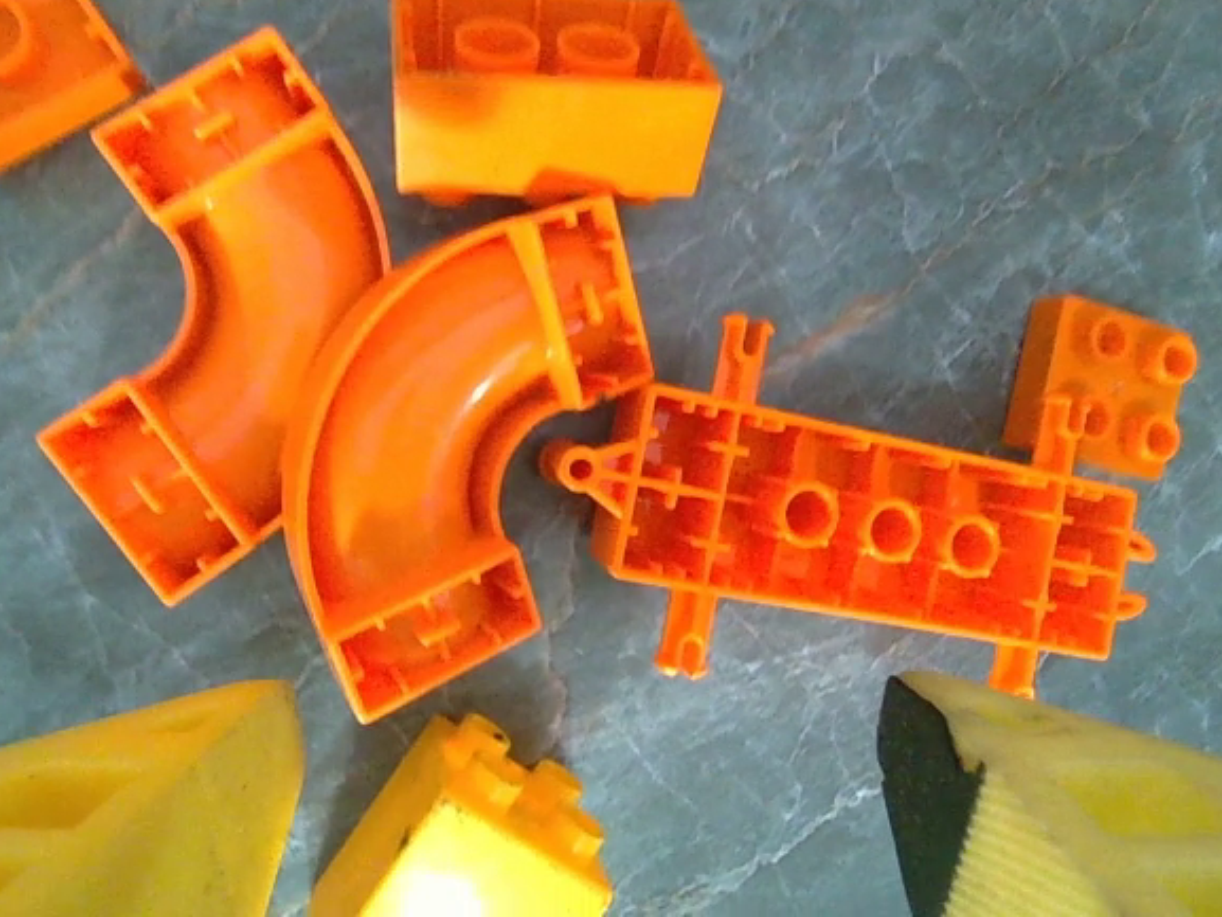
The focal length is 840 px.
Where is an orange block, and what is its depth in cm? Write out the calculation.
Pixel: (551, 92)
Endpoints: (394, 90), (721, 90)
Size in pixels = 721 − 394 = 327 px
Real size ≈ 4.7 cm
Distance from the camera = focal length × real size / size in pixels = 840 × 4.7 / 327 = 12.1 cm
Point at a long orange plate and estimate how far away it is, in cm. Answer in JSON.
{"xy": [869, 515], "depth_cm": 14.1}
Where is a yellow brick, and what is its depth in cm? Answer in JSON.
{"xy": [462, 835], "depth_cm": 12.0}
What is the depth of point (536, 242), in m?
0.127
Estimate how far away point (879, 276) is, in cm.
16.7
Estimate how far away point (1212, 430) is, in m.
0.183
